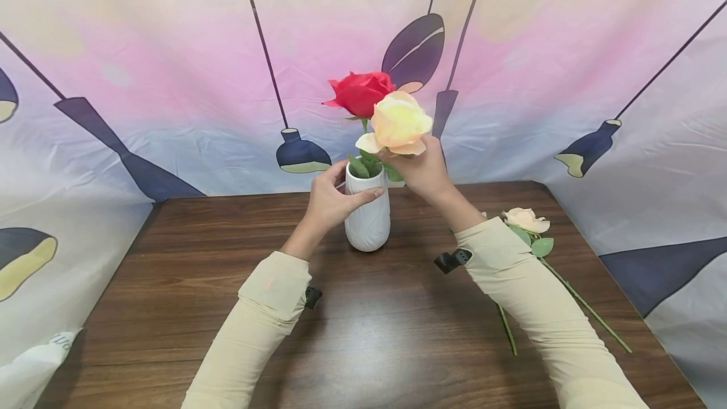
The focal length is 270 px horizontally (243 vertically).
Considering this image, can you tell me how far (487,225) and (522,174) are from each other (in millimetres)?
457

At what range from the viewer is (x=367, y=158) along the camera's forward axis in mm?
382

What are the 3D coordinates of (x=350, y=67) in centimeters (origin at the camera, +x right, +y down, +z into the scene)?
(-3.3, -22.7, 40.1)

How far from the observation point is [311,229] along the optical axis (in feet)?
1.21

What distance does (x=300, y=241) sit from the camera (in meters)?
0.36

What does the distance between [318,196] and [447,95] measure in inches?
12.67

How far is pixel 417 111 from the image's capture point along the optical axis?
0.30m

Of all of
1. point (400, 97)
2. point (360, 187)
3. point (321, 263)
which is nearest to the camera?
point (400, 97)

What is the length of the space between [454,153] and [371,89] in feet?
1.16

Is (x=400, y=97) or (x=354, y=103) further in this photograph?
(x=354, y=103)

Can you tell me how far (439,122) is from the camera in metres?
0.54

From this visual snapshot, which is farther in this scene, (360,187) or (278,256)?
(360,187)

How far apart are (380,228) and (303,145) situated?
0.24m

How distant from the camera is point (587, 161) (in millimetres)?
565

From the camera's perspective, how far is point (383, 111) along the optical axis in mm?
285

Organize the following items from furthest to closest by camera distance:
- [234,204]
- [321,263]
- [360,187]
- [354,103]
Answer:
[234,204]
[321,263]
[360,187]
[354,103]

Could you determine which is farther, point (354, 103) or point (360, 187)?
point (360, 187)

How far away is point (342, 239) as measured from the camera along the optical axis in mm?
589

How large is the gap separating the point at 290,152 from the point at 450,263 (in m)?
0.39

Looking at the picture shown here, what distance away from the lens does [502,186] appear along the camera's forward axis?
74.4 centimetres

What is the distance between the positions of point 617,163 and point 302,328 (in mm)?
653

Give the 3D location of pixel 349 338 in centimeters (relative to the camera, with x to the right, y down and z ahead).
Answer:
(-4.0, 25.7, 46.0)

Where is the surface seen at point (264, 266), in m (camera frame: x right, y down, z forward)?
(-0.134, 0.086, 0.333)
